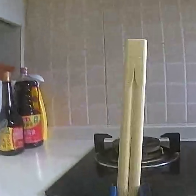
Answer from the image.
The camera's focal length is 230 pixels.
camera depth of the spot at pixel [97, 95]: 0.878 m.
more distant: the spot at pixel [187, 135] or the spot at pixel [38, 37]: The spot at pixel [38, 37].
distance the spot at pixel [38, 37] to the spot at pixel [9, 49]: 0.138 m.
